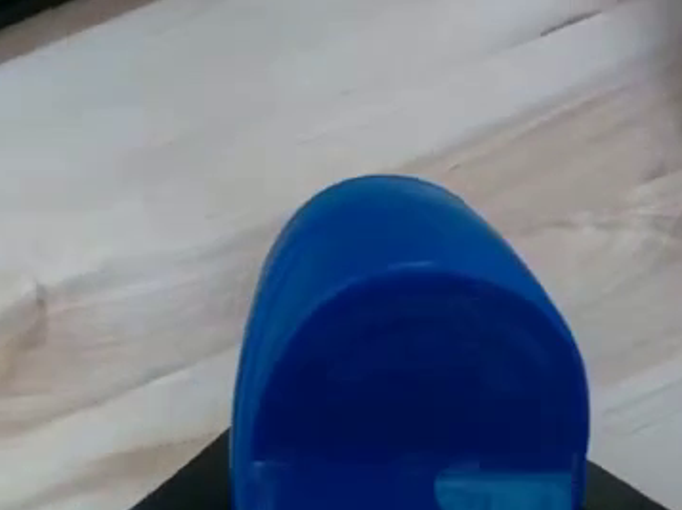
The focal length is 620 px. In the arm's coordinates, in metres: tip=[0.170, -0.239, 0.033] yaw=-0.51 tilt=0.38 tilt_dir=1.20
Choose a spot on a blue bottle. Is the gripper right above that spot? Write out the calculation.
Blue bottle: pixel (413, 402)
Going straight down, the gripper lands at: (364, 447)
Offset right in the image ≈ 0.004 m
Offset up in the image ≈ 0.011 m
Image right, in the arm's axes = (cos(yaw), sin(yaw)) = (cos(-0.51), sin(-0.51)) = (0.873, -0.488)
Image up, in the arm's axes = (-sin(yaw), cos(yaw)) = (0.488, 0.873)
Move = offset right × image right + offset up × image up = 0.004 × (0.873, -0.488) + 0.011 × (0.488, 0.873) = (0.009, 0.008) m
Goal = tip + move = (0.170, -0.239) + (0.009, 0.008) = (0.179, -0.231) m
Distance to move = √(0.009² + 0.008²) = 0.012 m
Lined up (within 0.02 m)? 0.012 < 0.02, so yes
